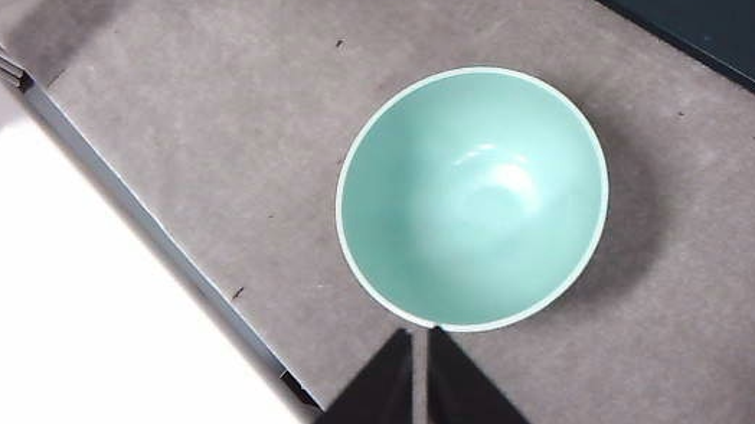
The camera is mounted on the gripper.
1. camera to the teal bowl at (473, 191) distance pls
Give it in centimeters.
33.6 centimeters
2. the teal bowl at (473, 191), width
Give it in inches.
4.7 inches
